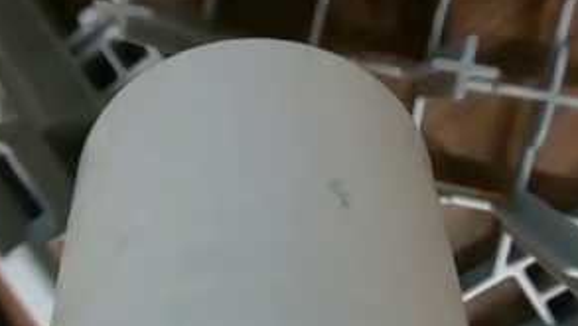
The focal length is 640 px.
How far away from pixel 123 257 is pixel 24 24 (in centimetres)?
15.4

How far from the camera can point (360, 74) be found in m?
0.10

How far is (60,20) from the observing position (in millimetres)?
229

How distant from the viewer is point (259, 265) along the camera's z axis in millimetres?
76

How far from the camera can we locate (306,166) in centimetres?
8.6

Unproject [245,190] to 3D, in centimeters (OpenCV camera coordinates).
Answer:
(-0.6, 0.4, 8.3)

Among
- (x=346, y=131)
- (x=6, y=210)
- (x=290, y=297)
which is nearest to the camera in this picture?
(x=290, y=297)

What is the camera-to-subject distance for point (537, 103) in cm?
20.6

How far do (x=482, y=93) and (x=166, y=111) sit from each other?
0.15 meters

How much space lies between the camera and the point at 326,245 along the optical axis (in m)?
0.08

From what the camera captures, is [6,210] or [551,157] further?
[551,157]

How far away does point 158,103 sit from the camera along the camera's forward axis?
97 millimetres

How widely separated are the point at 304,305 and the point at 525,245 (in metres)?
0.12

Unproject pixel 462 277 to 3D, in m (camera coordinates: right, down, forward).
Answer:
(0.062, 0.041, 0.231)

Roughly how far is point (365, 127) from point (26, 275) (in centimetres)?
9.1

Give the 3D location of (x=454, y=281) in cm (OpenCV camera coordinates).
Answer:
(2.4, 1.7, 9.4)

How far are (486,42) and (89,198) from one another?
168mm

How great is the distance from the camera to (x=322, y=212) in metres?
0.08

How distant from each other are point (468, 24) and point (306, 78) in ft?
0.47

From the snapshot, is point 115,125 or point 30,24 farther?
point 30,24

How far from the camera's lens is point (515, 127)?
8.82 inches

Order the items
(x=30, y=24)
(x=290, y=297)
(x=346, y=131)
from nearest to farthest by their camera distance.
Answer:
(x=290, y=297)
(x=346, y=131)
(x=30, y=24)
